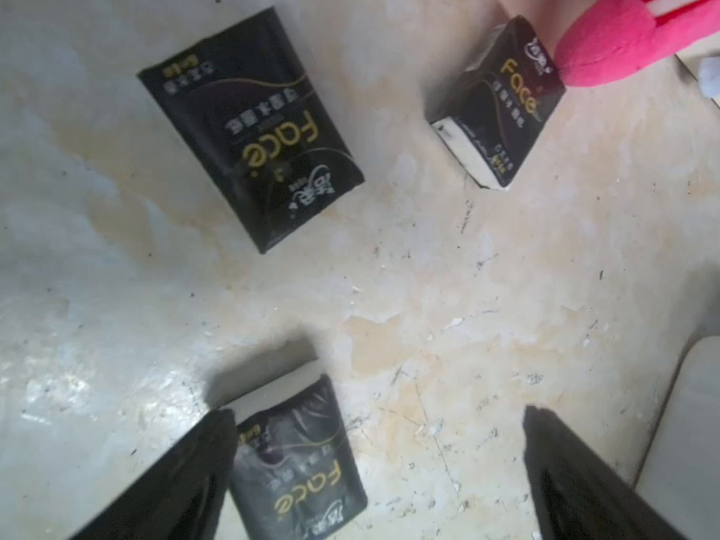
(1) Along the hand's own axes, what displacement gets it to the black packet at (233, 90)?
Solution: 4.8 centimetres to the left, 7.5 centimetres up and 5.4 centimetres forward
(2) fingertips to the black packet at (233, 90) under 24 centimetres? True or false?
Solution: true
